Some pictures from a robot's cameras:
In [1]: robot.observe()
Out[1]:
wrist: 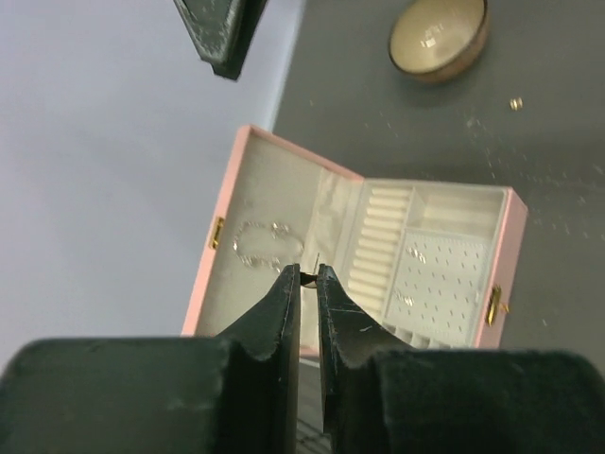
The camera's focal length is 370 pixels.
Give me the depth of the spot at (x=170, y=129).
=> ~63.1 cm
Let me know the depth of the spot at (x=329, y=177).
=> ~45.9 cm
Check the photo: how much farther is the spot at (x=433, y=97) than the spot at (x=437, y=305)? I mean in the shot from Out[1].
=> ~14.7 cm
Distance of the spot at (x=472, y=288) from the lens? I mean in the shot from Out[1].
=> ~35.8 cm
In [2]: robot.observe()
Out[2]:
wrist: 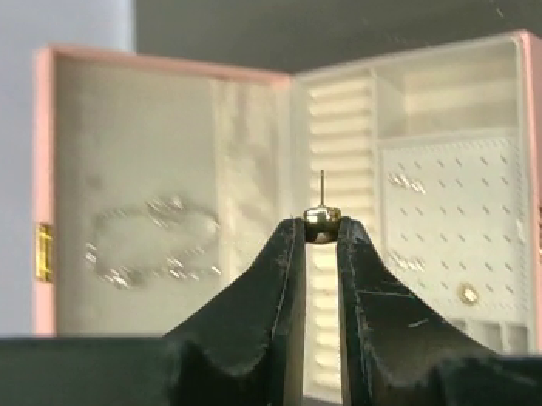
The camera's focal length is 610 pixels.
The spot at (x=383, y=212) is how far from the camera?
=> ~39.2 cm
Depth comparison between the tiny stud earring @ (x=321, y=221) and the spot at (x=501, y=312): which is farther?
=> The spot at (x=501, y=312)
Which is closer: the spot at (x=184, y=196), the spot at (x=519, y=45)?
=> The spot at (x=519, y=45)
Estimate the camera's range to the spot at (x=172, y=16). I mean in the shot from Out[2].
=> ~65.7 cm
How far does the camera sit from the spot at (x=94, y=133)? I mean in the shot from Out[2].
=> ~36.6 cm
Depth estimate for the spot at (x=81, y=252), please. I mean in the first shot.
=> ~55.1 cm
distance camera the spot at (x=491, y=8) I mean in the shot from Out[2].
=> ~41.2 cm
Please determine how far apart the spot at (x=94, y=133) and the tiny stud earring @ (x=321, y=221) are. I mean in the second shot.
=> ~26.0 cm
